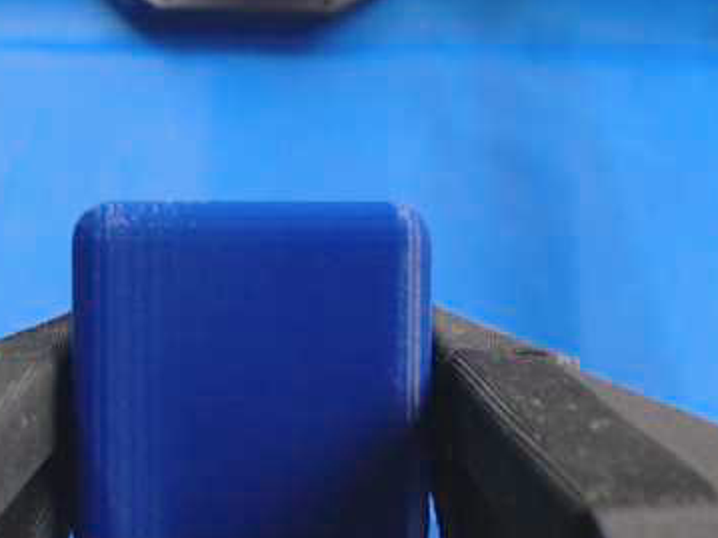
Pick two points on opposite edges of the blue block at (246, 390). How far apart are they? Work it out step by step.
Real span ≈ 3.8 cm
Edge pixels: (77, 390), (427, 390)
Span in the image = 427 − 77 = 350 px
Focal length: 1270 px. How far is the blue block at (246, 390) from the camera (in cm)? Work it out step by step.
Depth = focal length × real span / span in the image = 1270 × 3.8 / 350 = 13.8 cm
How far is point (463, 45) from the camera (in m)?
0.63
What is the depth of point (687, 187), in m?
0.57
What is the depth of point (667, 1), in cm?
63.7
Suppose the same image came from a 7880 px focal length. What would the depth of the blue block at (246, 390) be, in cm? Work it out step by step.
Depth = focal length × real span / span in the image = 7880 × 3.8 / 350 = 85.6 cm
